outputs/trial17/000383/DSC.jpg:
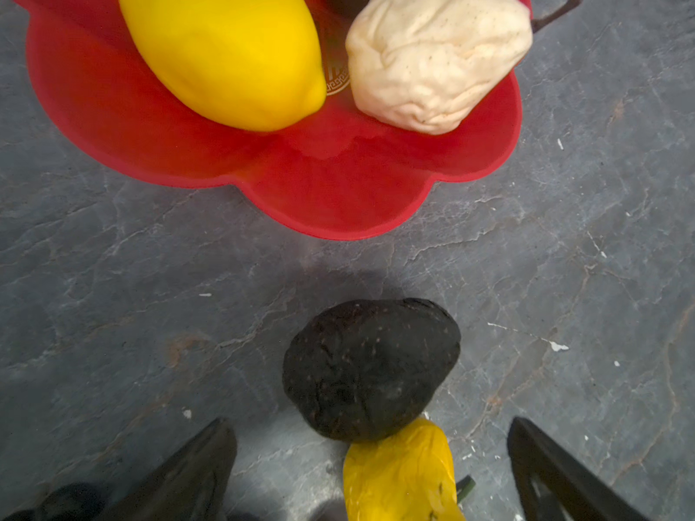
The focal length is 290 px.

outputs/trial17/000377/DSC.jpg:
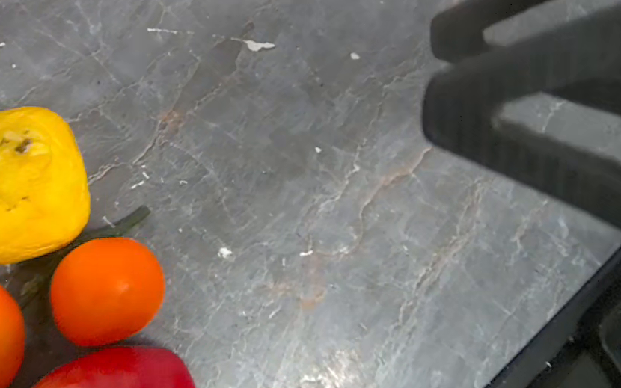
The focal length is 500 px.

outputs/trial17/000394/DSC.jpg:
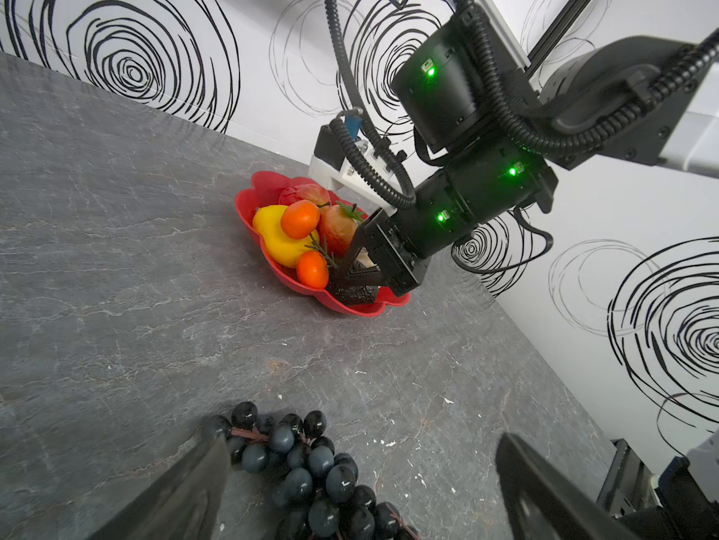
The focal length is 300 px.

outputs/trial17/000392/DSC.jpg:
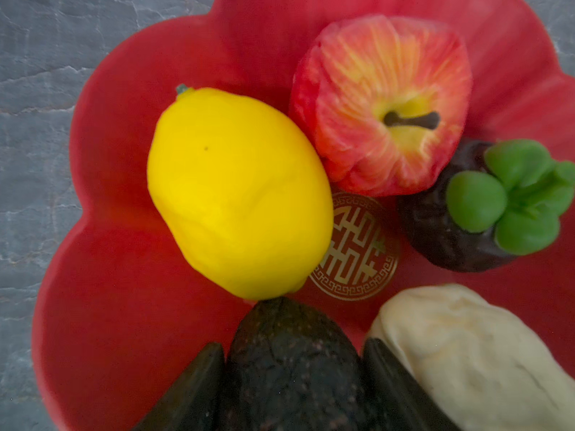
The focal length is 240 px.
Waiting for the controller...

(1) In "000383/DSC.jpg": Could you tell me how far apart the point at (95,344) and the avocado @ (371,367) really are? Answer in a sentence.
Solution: The avocado @ (371,367) lies at a distance from the point at (95,344) of about 0.129 m.
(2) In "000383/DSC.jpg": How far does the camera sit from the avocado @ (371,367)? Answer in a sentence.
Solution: From where the picture was taken, the avocado @ (371,367) is about 0.111 m away.
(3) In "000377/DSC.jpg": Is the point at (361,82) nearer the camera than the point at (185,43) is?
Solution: no
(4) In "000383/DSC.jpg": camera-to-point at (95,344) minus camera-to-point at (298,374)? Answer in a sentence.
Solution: How much farther the point at (95,344) is than the point at (298,374) from the camera: 0.026 m.
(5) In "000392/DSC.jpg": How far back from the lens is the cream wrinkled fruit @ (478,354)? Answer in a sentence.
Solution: Looking through the camera, the cream wrinkled fruit @ (478,354) is about 0.080 m away.
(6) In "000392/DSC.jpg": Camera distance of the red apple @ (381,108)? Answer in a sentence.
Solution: The red apple @ (381,108) has a depth from the camera of 0.078 m.
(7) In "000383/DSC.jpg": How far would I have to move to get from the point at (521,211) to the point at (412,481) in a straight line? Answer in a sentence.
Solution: The actual distance between the point at (521,211) and the point at (412,481) is close to 0.180 m.
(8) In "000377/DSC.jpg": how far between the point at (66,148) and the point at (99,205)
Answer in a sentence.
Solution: Taking depth into account, the point at (66,148) and the point at (99,205) are 0.042 m apart.
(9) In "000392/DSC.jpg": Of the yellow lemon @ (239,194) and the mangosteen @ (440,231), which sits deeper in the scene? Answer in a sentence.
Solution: Between the mangosteen @ (440,231) and the yellow lemon @ (239,194), the one that lies farther from the camera is the mangosteen.
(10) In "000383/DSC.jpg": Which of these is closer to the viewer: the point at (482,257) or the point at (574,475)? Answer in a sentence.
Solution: Between the point at (482,257) and the point at (574,475), the lens is nearest to the point at (574,475).
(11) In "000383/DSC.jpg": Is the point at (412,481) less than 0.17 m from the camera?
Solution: yes
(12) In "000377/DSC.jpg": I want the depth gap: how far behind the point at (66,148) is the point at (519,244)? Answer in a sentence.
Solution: The difference in camera distance, the point at (519,244) minus the point at (66,148), is 0.133 m.
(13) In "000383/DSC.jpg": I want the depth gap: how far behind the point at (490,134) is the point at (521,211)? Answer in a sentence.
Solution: Depth-wise, the point at (521,211) exceeds the point at (490,134) by 0.049 m.
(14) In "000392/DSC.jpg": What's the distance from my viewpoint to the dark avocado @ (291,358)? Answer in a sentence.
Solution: Relative to the camera, the dark avocado @ (291,358) sits at a depth of 0.072 m.
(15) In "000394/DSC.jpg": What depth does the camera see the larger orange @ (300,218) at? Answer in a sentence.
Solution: Along the camera's viewing axis, the larger orange @ (300,218) is 0.319 m out.
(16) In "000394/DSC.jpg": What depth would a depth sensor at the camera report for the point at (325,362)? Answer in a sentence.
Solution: The point at (325,362) has a depth from the camera of 0.321 m.
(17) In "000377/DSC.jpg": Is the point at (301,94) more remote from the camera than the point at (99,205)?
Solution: yes
